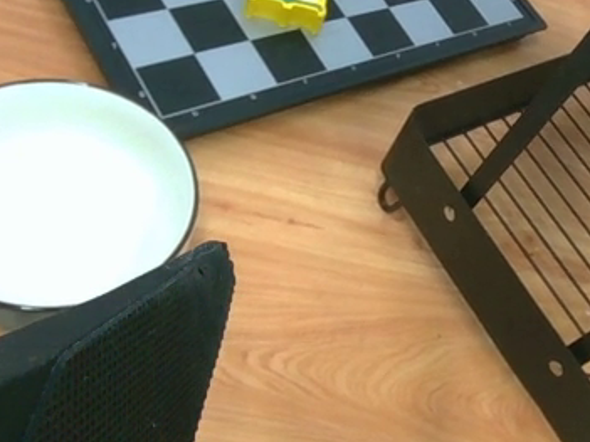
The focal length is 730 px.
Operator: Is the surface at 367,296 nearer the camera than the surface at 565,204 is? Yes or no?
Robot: Yes
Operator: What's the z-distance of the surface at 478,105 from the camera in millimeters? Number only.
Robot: 425
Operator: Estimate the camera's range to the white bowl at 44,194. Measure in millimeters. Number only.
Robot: 363
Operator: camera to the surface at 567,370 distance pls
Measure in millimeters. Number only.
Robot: 338
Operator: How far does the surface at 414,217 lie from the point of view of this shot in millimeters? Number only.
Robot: 406
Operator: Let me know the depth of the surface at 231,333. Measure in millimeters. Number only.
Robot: 380
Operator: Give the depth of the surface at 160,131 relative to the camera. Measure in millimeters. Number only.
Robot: 355
